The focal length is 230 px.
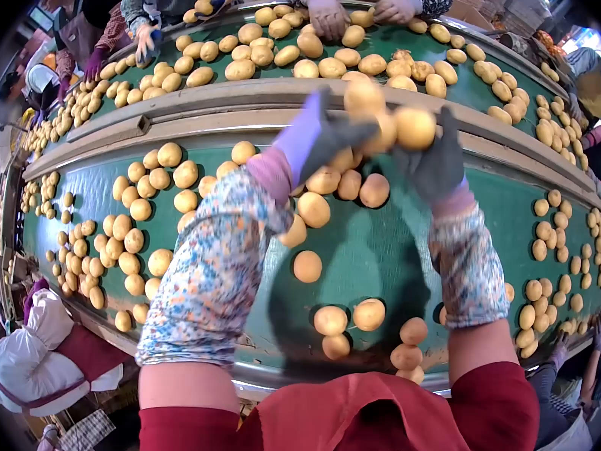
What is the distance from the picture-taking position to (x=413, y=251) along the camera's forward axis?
412 millimetres

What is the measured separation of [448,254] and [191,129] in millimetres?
540

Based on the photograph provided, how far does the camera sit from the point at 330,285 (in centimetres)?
42.5

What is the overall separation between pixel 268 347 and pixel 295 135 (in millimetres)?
400

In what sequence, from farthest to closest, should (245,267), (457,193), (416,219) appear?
(416,219) → (457,193) → (245,267)

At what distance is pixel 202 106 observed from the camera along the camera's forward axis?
427mm

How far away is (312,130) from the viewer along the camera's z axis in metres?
0.213

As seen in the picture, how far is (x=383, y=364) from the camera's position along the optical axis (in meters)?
0.393

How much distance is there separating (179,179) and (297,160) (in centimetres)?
35.4

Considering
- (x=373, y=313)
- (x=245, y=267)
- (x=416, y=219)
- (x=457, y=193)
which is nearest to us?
(x=245, y=267)

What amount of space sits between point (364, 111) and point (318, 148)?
10.8cm

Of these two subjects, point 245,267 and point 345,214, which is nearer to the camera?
point 245,267

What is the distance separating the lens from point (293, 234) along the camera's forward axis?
1.330 ft

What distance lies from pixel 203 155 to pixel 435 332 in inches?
25.48

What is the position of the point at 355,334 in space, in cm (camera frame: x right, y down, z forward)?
(10.7, 20.9, 40.3)

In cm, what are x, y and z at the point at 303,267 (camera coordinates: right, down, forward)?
(0.5, 7.3, 40.0)

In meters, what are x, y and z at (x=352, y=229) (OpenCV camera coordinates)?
(0.099, 0.007, 0.433)

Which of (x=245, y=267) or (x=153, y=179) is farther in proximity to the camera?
(x=153, y=179)

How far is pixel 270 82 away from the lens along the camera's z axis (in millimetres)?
388

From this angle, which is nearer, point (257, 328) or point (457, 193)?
point (457, 193)

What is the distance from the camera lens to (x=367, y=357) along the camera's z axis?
0.397m

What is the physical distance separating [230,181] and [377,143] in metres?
0.168

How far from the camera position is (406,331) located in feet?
1.204
